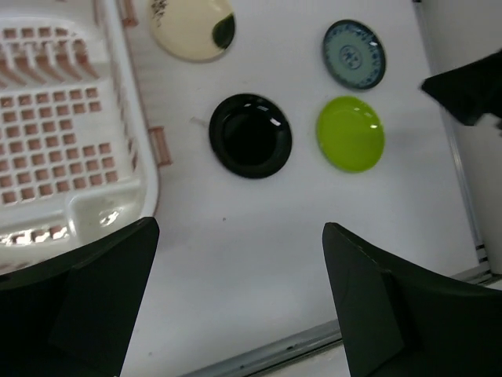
Prompt: Give me the width of the black plate at pixel (249, 131), please. Roughly is fine.
Response: 148 mm

Prompt: Straight-line distance, the black plate at pixel (249, 131) to the dish rack at pixel (79, 178)? Roughly is fine.
Response: 275 mm

